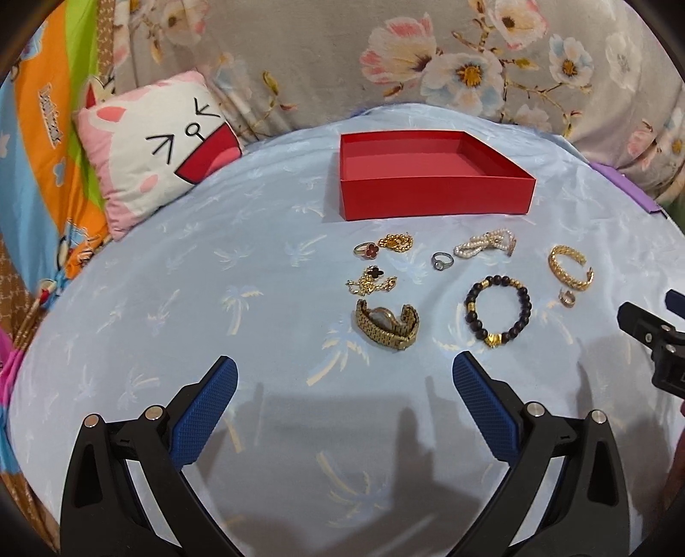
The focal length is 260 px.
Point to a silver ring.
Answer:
[440, 260]

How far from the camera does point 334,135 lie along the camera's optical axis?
527 millimetres

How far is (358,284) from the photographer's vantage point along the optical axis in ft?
0.701

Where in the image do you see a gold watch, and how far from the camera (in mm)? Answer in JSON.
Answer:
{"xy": [388, 327], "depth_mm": 165}

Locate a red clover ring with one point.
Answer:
(366, 250)

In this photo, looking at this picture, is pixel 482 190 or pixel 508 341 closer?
pixel 508 341

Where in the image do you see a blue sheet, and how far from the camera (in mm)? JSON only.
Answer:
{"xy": [171, 300], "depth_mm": 224}

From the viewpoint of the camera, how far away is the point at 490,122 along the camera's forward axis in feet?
1.597

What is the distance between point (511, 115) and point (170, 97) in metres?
0.828

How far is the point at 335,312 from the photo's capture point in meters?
0.196

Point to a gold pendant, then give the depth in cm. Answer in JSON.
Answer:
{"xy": [398, 242], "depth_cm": 25.0}

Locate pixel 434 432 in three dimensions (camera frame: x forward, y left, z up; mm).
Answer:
(122, -51, -86)

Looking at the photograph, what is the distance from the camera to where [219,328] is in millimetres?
194

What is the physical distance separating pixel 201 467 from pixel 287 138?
2.056 feet

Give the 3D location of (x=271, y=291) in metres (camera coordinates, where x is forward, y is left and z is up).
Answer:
(0.220, 0.061, -0.011)

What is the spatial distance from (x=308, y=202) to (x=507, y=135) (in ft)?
1.617

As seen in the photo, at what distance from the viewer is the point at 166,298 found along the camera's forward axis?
8.94 inches

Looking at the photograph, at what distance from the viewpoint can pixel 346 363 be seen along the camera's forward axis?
0.163 m

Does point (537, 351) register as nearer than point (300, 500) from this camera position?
No

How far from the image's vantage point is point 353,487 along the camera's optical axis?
0.345 feet

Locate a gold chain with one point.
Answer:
(370, 281)

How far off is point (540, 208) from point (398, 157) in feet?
0.863

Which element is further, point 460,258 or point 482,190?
point 482,190
